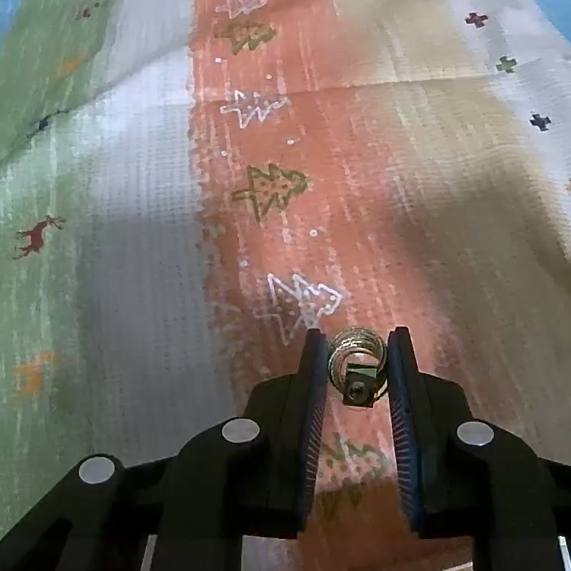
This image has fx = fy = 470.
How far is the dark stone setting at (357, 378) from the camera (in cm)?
12.8
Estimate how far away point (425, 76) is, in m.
0.318
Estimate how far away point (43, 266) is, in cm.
21.5
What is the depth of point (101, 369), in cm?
19.2
